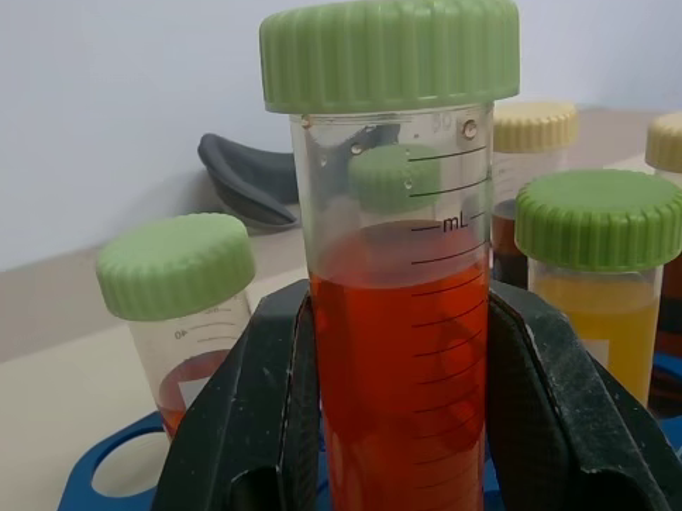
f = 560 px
pale-green cap visible?

Yes.

please estimate depth for the point at 367,421
Report lengths in centimeters. Digits only.

8.6

